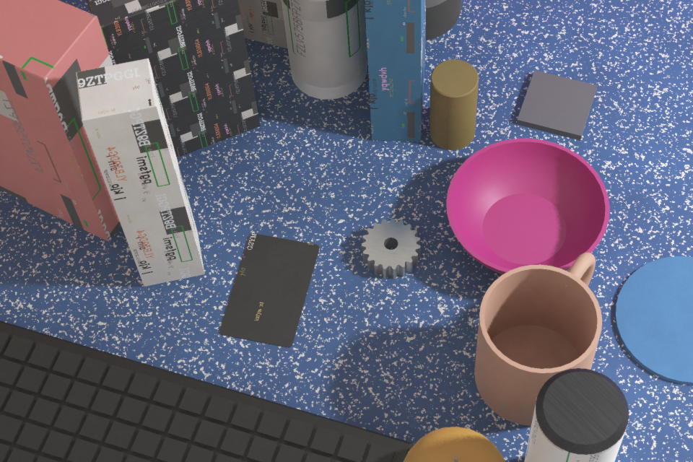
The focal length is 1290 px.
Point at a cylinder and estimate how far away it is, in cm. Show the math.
Location: (453, 104)
Edge pixels: (430, 104), (477, 105)
Size in pixels = √((477 − 430)² + (105 − 104)²) = 47 px
Physical size ≈ 3.4 cm
Distance = focal length × physical size / size in pixels = 1290 × 3.4 / 47 = 93.3 cm
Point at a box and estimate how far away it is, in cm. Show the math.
Location: (141, 169)
Edge pixels: (105, 183), (177, 162)
Size in pixels = √((177 − 105)² + (183 − 162)²) = 75 px
Physical size ≈ 4.8 cm
Distance = focal length × physical size / size in pixels = 1290 × 4.8 / 75 = 82.6 cm
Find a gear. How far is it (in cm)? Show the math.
Location: (395, 256)
Edge pixels: (362, 249), (420, 249)
Size in pixels = 420 − 362 = 58 px
Physical size ≈ 4.2 cm
Distance = focal length × physical size / size in pixels = 1290 × 4.2 / 58 = 93.4 cm
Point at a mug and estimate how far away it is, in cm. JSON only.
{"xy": [534, 333], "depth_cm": 90.7}
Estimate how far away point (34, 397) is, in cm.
88.6
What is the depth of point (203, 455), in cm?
85.8
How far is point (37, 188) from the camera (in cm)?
95.3
